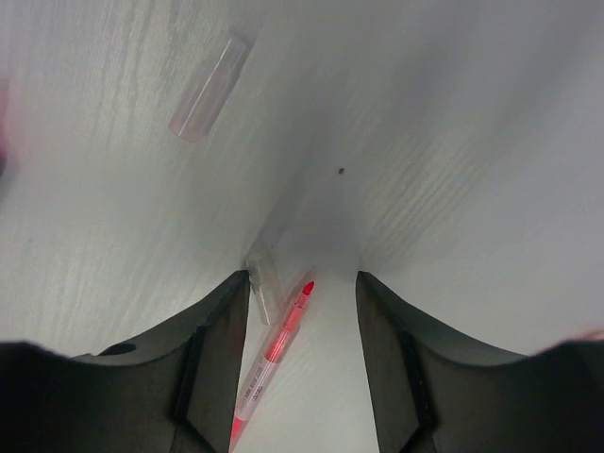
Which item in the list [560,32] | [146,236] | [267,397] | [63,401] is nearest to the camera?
[63,401]

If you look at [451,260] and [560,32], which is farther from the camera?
[451,260]

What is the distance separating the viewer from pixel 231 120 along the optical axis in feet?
0.390

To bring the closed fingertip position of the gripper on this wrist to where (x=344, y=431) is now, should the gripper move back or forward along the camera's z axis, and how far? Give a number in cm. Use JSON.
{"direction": "forward", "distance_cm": 6.5}

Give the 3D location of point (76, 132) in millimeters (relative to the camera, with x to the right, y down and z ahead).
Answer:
(-75, -32, 120)

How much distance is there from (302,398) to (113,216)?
0.432 feet

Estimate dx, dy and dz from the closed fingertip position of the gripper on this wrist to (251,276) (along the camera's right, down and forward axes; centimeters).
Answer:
(-2.1, 0.0, 0.3)

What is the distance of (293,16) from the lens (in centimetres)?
10.4

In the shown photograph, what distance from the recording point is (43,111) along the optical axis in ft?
0.381

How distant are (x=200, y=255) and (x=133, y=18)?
0.082 m

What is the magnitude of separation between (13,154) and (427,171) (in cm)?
14.2

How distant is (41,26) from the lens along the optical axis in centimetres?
10.4

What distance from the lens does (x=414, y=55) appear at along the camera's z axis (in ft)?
0.360

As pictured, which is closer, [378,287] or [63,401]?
[63,401]

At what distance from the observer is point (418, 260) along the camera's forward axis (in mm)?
150

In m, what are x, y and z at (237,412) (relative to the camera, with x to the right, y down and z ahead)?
(-0.037, 0.099, 0.200)

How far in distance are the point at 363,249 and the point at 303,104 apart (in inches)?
2.40

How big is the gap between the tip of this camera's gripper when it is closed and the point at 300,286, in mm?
8

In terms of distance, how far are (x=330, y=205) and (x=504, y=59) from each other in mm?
71

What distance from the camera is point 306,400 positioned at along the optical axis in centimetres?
19.7

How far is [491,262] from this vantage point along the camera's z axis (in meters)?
0.151

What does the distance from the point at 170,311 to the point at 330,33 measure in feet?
0.416

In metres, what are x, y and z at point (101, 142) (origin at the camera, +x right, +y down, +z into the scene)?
(-0.068, -0.029, 0.122)

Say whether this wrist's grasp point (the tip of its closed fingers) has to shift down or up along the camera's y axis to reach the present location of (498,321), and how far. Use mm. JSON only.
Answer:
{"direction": "down", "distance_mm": 22}

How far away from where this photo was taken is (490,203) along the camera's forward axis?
0.449 ft

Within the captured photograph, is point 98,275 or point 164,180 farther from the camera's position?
point 98,275

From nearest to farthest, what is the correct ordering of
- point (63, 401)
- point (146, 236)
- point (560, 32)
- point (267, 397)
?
1. point (63, 401)
2. point (560, 32)
3. point (146, 236)
4. point (267, 397)
